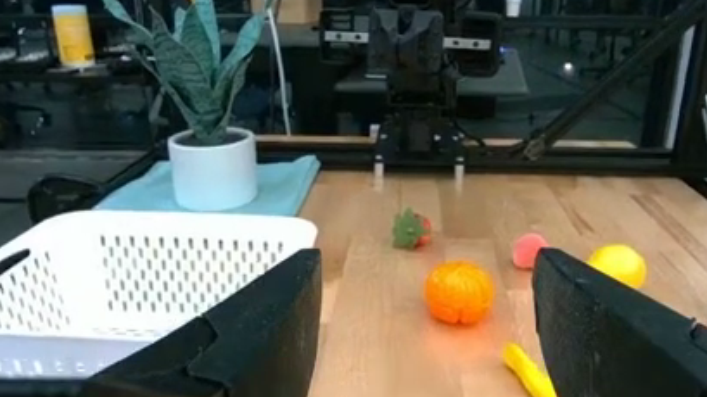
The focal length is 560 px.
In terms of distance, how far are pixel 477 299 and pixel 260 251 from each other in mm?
163

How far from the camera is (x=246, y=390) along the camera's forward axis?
6.6 centimetres

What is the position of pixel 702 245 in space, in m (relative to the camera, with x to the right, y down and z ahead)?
(0.350, 0.048, 0.544)

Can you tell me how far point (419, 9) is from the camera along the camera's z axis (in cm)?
57.0

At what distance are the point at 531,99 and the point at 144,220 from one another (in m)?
0.800

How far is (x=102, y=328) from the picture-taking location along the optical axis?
42.1cm

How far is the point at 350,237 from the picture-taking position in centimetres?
57.0

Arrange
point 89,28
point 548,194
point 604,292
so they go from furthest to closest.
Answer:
point 89,28, point 548,194, point 604,292

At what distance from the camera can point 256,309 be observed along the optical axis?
78 mm

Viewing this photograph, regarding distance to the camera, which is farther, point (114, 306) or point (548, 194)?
point (548, 194)

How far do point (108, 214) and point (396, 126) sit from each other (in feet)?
1.506

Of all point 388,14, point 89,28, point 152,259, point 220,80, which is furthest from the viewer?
point 89,28

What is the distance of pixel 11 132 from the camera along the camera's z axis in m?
3.543

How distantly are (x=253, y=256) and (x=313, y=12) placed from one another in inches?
41.69

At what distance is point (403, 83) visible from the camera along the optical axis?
725mm

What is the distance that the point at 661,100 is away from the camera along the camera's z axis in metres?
3.327

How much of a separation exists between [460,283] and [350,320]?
0.292 ft

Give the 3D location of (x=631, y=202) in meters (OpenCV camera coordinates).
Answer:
(0.333, 0.005, 0.654)

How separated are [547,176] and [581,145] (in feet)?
0.448

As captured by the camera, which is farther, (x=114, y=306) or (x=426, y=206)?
(x=426, y=206)

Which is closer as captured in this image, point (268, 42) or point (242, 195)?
point (242, 195)

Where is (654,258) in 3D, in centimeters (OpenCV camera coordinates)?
(28.7, 5.7, 52.1)

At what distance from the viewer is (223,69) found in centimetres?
61.6
